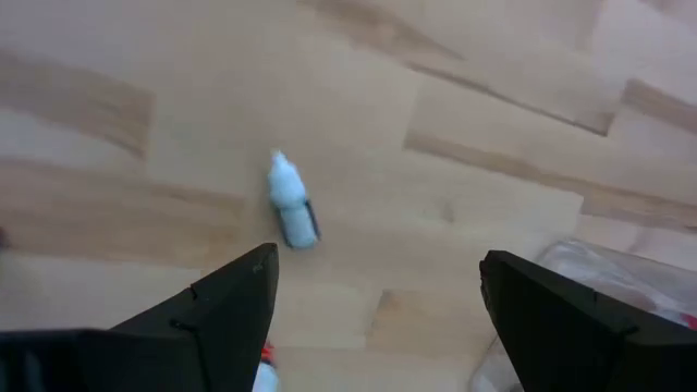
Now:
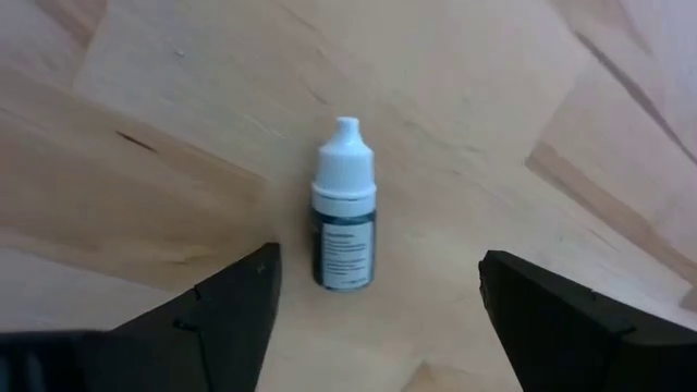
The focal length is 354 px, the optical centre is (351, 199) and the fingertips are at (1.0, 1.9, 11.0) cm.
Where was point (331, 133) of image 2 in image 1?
[271, 165]
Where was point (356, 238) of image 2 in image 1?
[301, 216]
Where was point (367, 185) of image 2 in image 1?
[297, 186]
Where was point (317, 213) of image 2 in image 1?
[273, 207]
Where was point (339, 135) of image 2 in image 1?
[275, 165]
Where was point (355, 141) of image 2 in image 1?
[283, 165]
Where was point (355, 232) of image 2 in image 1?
[299, 213]
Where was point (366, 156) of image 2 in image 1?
[292, 171]
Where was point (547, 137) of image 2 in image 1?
[413, 127]
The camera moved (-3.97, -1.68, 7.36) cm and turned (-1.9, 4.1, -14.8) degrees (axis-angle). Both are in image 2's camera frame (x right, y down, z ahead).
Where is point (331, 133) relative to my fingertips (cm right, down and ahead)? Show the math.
Same point in image 1: (271, 165)
Lens distortion: small
Corrected for the turn = (271, 165) rotated by (1.9, -4.1, 14.8) degrees = (257, 129)
Parallax in x = 257 - 331 = -74 px
Pixels from centre = 257 - 351 = -94 px
Depth = (focal length × move right - pixels from centre × move ahead) / parallax = (354 × (-3.97) - (-94) × 7.36) / (-74) = (-1405.38 - (-691.84)) / (-74) = -713.54 / (-74) = 9.6 cm
Right of the camera = (x - centre x) × depth / focal length = (331 - 351) × 9.6 / 354 = -0.5 cm
Down from the camera = (y - centre y) × depth / focal length = (133 - 199) × 9.6 / 354 = -1.8 cm
Offset = (right, down, depth) - fingertips = (-0.5, -1.8, 9.6) - (1.0, 1.9, 11.0) = (-1.5, -3.7, -1.4) cm
Between the fingers? no
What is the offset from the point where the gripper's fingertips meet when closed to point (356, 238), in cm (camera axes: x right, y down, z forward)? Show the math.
Same point in image 1: (301, 216)
Lens distortion: small
Corrected for the turn = (301, 216) rotated by (1.9, -4.1, 14.8) degrees = (274, 188)
Parallax in x = 274 - 356 = -82 px
Pixels from centre = 274 - 351 = -77 px
Depth = (focal length × move right - pixels from centre × move ahead) / parallax = (354 × (-3.97) - (-77) × 7.36) / (-82) = (-1405.38 - (-566.72)) / (-82) = -838.66 / (-82) = 10.2 cm
Right of the camera = (x - centre x) × depth / focal length = (356 - 351) × 10.2 / 354 = 0.1 cm
Down from the camera = (y - centre y) × depth / focal length = (238 - 199) × 10.2 / 354 = 1.1 cm
Offset = (right, down, depth) - fingertips = (0.1, 1.1, 10.2) - (1.0, 1.9, 11.0) = (-0.9, -0.8, -0.8) cm
Between the fingers? yes
